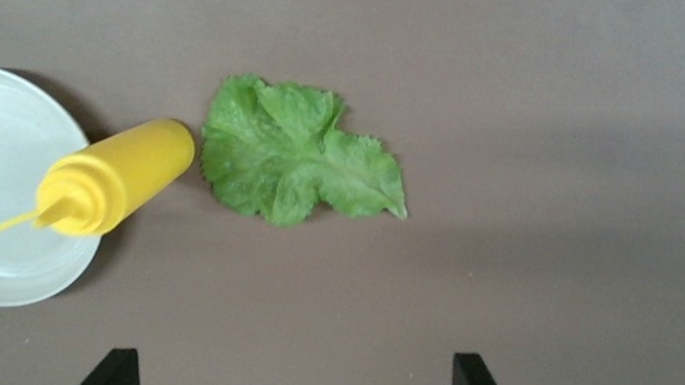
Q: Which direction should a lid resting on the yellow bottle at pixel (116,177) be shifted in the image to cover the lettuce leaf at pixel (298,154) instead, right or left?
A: right
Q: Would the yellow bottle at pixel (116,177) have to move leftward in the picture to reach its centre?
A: no
